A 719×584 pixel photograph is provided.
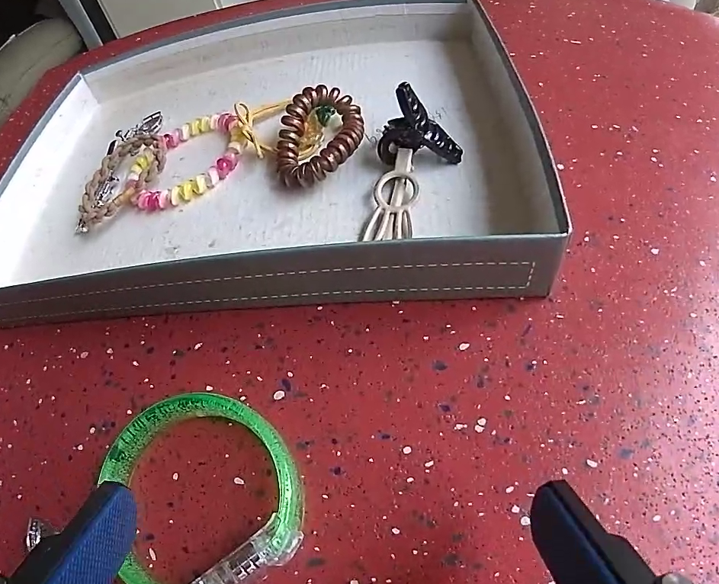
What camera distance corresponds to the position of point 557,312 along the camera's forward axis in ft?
0.542

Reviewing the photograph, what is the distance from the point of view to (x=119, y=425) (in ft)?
0.537

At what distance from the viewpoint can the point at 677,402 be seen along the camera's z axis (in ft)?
0.456

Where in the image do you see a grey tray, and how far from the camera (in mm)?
(269, 283), 165 mm

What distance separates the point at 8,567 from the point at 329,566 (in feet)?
0.476

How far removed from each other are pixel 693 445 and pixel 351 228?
159 millimetres

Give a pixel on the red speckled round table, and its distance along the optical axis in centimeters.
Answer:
(688, 328), 15.4 centimeters

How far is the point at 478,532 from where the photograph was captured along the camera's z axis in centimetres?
12.8

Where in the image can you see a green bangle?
(208,504)

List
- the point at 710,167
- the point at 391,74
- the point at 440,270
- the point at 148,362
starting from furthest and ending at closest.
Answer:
the point at 391,74, the point at 710,167, the point at 148,362, the point at 440,270

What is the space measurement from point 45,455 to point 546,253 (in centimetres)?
21.3

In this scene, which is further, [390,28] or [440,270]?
[390,28]

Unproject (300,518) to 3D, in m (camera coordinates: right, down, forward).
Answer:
(-0.018, 0.070, 0.133)

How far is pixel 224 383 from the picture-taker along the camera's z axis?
16.8cm

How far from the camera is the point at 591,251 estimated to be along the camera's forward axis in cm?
17.9

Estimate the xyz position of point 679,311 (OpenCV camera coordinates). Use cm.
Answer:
(13.0, 0.3, 15.8)

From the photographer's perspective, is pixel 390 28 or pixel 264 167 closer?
pixel 264 167

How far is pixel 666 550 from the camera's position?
113 mm

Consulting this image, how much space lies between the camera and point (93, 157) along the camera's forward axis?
0.267 m

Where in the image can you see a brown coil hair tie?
[319, 138]

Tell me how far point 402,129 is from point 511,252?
8.3 cm
